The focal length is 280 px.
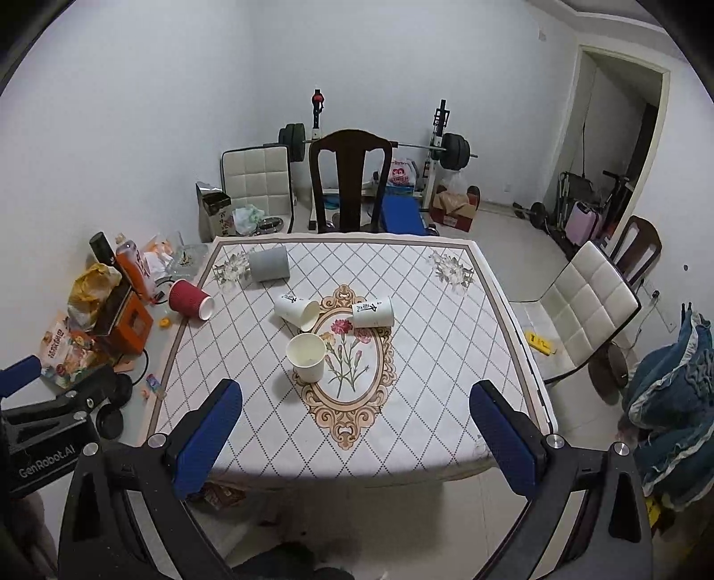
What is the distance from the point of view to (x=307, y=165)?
7.554ft

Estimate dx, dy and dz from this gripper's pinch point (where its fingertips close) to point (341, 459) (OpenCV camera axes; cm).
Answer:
(-2.5, 24.7, 31.6)

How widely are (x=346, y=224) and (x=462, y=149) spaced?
4.073 feet

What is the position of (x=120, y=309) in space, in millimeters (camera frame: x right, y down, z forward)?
(-569, 15, 488)

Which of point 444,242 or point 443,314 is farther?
point 444,242

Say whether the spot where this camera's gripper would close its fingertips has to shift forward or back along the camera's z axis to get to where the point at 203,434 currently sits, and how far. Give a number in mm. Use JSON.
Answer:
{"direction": "back", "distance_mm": 48}

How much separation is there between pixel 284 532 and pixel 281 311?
3.017 feet

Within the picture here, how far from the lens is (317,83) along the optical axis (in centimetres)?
173.8

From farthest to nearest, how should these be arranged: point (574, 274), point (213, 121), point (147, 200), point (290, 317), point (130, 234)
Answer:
point (213, 121) → point (574, 274) → point (147, 200) → point (130, 234) → point (290, 317)

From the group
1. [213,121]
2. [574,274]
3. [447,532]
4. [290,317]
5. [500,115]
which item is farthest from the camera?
[500,115]

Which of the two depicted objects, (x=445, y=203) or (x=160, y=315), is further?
(x=445, y=203)

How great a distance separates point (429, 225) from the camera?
2.258 meters

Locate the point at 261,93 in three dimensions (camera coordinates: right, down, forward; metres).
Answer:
(-0.793, -1.795, 1.737)

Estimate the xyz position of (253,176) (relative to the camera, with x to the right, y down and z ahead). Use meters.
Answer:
(-0.585, -0.736, 1.397)

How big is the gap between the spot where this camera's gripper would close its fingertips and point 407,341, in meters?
0.517

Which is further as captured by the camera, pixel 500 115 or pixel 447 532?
pixel 500 115

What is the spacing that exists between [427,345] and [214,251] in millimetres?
720

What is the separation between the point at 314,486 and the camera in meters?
0.435

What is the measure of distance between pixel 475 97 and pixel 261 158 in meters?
2.003

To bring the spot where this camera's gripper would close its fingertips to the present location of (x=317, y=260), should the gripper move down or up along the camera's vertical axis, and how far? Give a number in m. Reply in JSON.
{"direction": "up", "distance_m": 0.165}

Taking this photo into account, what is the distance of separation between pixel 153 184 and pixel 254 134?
4.632ft

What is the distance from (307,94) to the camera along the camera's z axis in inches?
70.97

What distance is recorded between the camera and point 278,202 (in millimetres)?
1508

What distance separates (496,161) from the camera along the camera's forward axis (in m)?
2.315

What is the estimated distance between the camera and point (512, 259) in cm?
209.9

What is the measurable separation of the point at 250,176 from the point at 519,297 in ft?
6.518

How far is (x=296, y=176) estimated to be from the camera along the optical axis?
241.0cm
